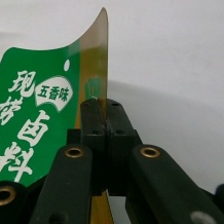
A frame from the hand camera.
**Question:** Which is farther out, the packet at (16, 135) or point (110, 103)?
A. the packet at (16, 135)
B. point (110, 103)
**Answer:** A

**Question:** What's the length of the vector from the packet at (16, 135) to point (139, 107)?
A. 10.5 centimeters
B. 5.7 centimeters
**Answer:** A

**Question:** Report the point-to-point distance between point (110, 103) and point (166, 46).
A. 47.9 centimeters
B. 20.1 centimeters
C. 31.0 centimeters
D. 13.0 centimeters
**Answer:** D

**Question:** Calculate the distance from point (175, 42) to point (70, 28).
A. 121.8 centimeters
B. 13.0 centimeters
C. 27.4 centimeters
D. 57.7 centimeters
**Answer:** B

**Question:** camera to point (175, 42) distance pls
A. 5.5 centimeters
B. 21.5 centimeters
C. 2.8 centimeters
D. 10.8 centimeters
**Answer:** B

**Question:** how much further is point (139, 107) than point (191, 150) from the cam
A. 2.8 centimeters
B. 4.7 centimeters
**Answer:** A

